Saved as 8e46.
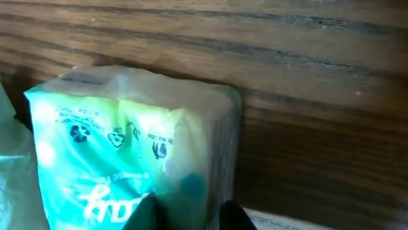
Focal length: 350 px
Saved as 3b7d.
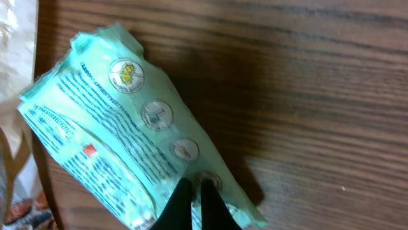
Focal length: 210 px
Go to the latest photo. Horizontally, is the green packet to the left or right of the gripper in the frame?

Left.

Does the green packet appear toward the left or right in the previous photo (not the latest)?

Left.

